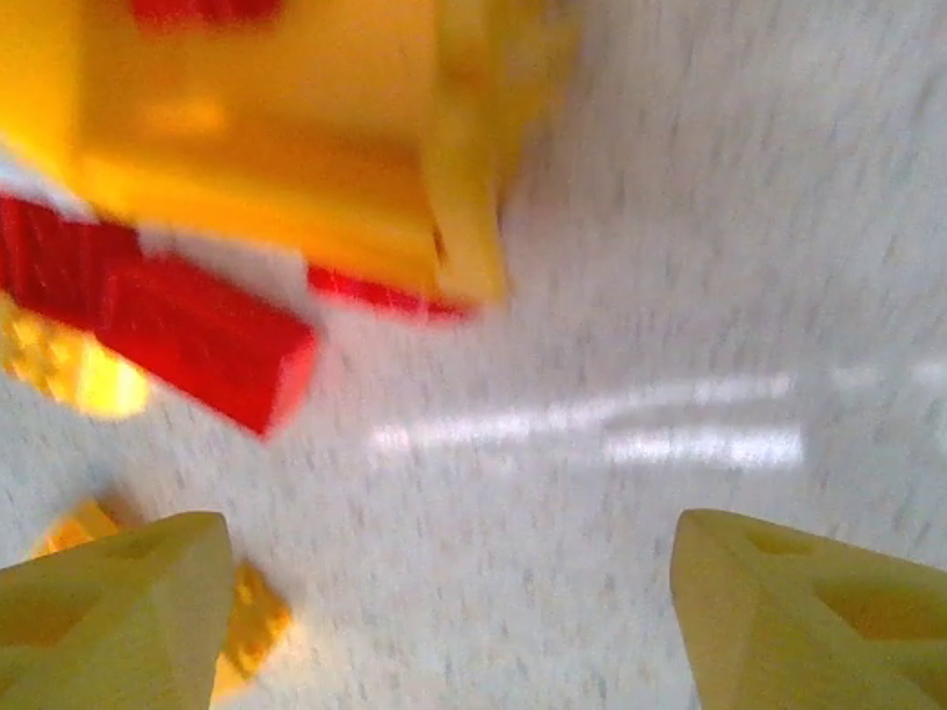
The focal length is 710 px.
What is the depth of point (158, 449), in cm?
26.8
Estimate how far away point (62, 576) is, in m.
0.072
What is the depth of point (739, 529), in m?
0.082
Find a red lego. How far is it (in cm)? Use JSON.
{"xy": [222, 345], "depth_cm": 20.8}
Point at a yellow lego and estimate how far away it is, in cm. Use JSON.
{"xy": [40, 351], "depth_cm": 24.2}
